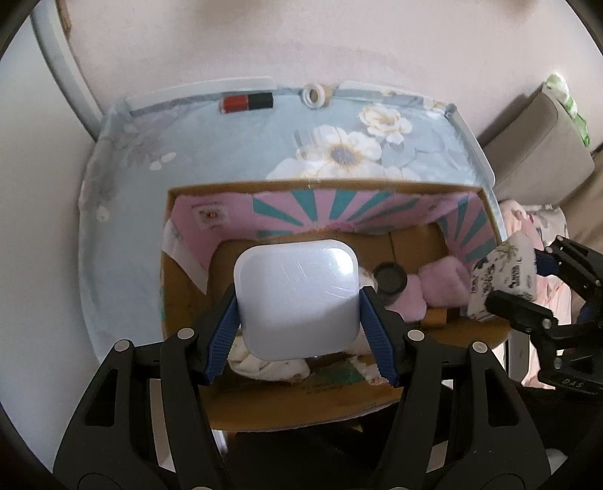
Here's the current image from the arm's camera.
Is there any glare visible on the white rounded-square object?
Yes, slight shiny highlights.

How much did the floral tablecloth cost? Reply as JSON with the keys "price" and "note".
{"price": null, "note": "The photo can't show what the tablecloth cost."}

Which of the point located at <314, 95> and the cardboard box located at <324, 185> is at the greater distance from the camera? Tell me briefly.
Probably the point located at <314, 95>.

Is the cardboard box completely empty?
No, it has items inside.

For this image, determine the depth of the surface at <318, 55>. Tell me briefly.
25.1 cm, roughly.

